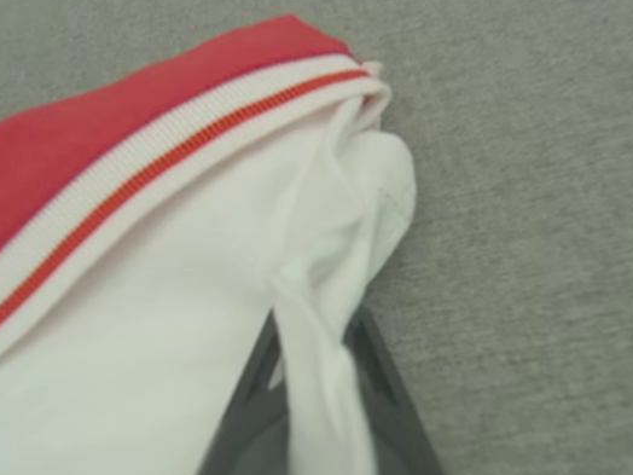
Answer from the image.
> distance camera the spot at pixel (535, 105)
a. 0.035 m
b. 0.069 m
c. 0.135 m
c
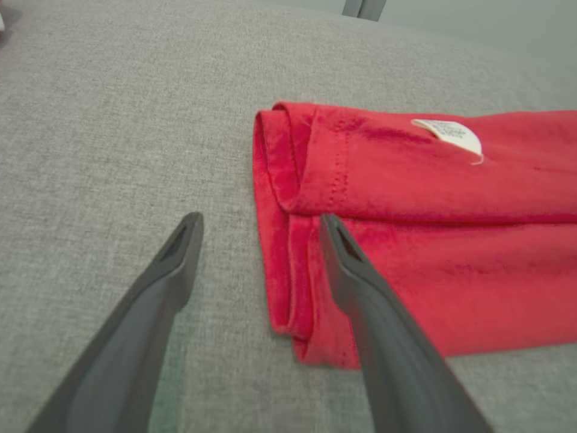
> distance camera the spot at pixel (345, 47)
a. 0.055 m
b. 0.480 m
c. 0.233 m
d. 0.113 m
c
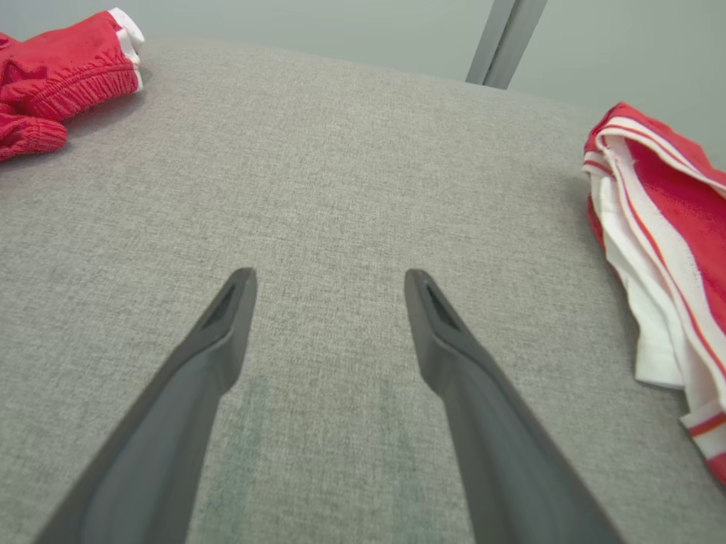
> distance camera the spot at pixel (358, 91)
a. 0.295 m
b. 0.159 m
a
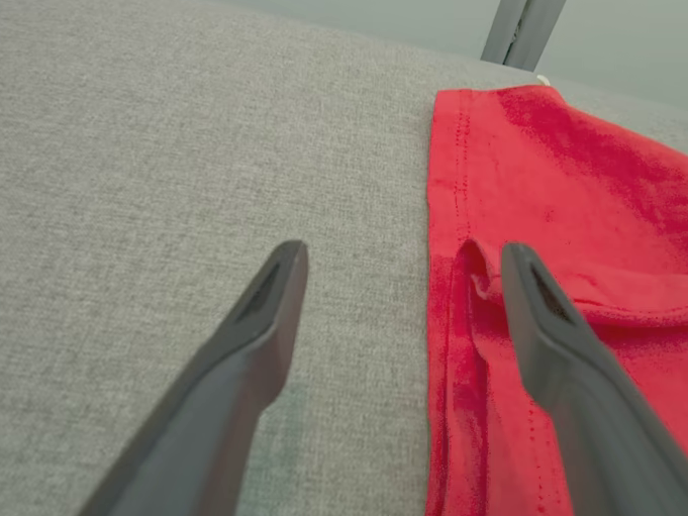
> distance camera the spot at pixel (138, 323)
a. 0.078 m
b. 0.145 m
b
